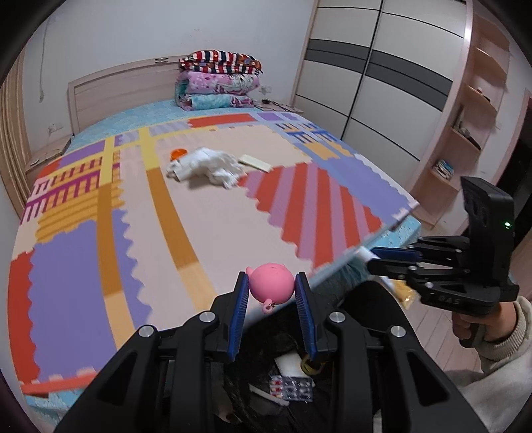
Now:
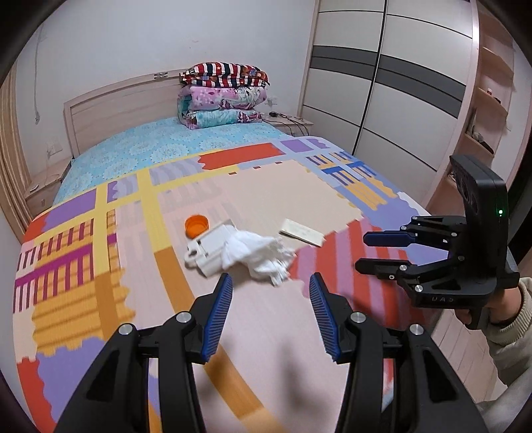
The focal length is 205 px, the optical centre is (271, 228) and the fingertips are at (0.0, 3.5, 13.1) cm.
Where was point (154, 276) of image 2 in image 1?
[143, 183]
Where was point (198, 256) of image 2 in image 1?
[175, 168]
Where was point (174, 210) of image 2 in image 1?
[164, 149]
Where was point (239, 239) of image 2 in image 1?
[203, 151]
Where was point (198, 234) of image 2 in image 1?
[178, 158]
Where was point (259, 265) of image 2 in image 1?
[215, 170]
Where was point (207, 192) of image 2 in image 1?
[191, 140]
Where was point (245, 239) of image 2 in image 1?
[207, 151]
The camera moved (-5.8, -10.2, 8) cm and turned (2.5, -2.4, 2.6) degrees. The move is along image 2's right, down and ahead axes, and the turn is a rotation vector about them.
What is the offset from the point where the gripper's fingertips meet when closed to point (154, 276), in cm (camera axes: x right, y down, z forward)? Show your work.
Same point in image 1: (143, 183)
Lens distortion: too large to triangulate
Depth: about 19.2 cm
Right of the camera: about -12.8 cm
Down from the camera: about 5.3 cm
From the fingertips = (right, down, depth) - fingertips = (-12.8, 5.3, 19.2) - (0.0, 3.5, 13.1) = (-12.8, 1.8, 6.1) cm
Would the fingertips close on that exact spot? no
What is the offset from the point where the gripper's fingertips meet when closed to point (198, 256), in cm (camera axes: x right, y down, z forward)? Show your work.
Same point in image 1: (175, 168)
Lens distortion: too large to triangulate
Depth: about 20.3 cm
Right of the camera: about -7.7 cm
Down from the camera: about 3.0 cm
From the fingertips = (right, down, depth) - fingertips = (-7.7, 3.0, 20.3) - (0.0, 3.5, 13.1) = (-7.7, -0.5, 7.2) cm
Would the fingertips close on that exact spot? no
